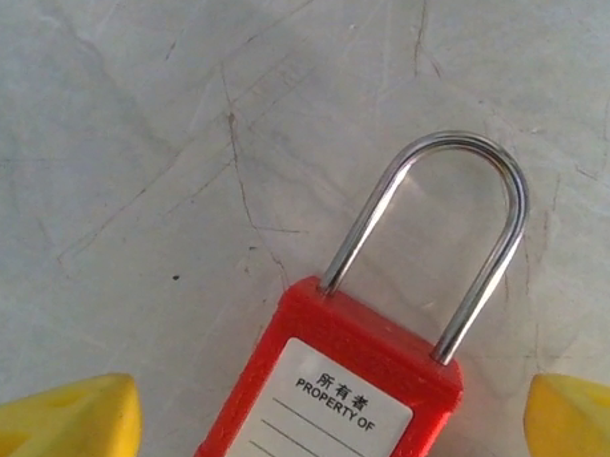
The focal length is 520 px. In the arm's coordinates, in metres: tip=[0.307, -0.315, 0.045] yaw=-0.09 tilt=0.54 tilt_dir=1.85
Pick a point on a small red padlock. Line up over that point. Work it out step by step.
Small red padlock: pixel (340, 401)
Where the gripper would land: (339, 395)
Offset right in the picture ≈ 0.000 m
Offset up in the picture ≈ -0.001 m
Picture right, in the arm's axes = (cos(yaw), sin(yaw)) = (cos(-0.09), sin(-0.09)) = (0.996, -0.090)
Picture up, in the arm's axes = (-sin(yaw), cos(yaw)) = (0.090, 0.996)
Move = offset right · picture right + offset up · picture up = 0.000 · (0.996, -0.090) + (-0.001) · (0.090, 0.996) = (0.000, -0.001) m
Target = tip + move = (0.307, -0.315) + (0.000, -0.001) = (0.307, -0.316) m
Length of the move = √(0.000² + (-0.001)²) = 0.001 m
Lined up before moving (within 0.02 m)? 0.001 < 0.02, so yes
